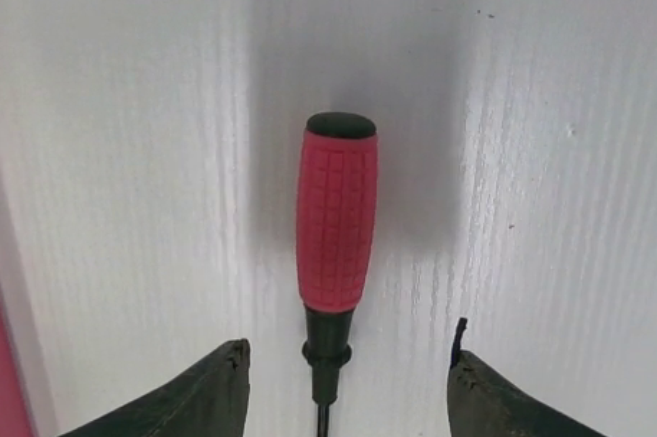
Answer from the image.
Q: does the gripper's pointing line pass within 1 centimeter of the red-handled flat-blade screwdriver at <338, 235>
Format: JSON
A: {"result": false}
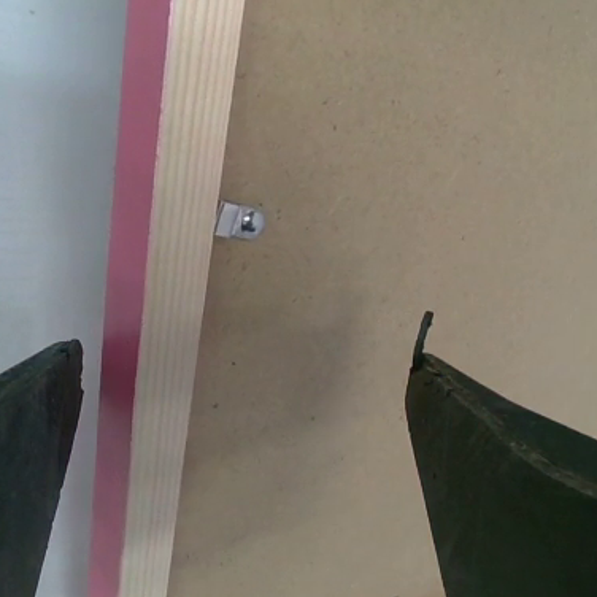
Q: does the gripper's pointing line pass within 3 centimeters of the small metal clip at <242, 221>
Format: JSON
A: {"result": true}
